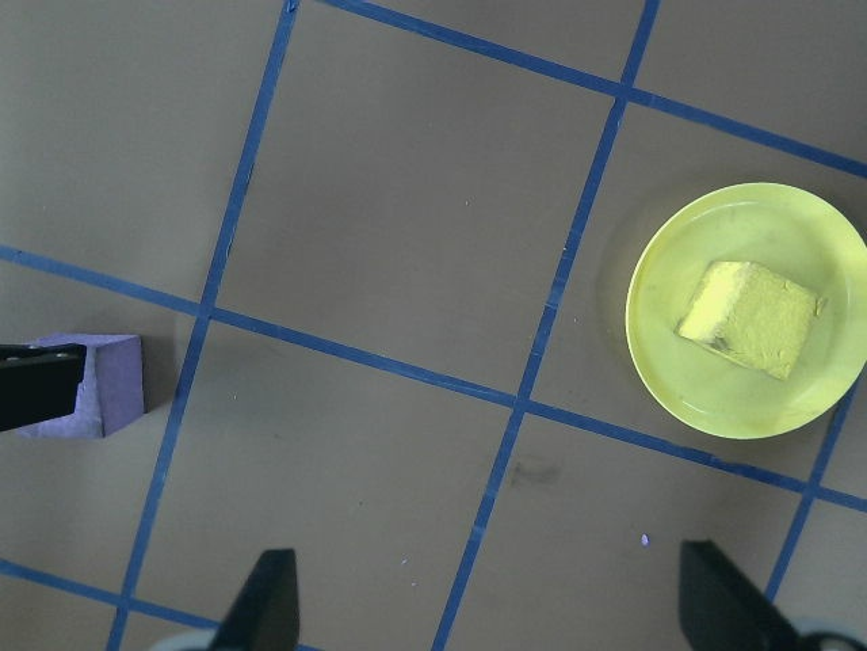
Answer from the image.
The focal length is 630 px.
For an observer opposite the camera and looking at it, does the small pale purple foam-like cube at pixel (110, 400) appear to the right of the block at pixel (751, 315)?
yes
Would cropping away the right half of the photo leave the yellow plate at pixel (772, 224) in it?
no
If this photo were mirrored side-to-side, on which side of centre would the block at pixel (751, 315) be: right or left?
left
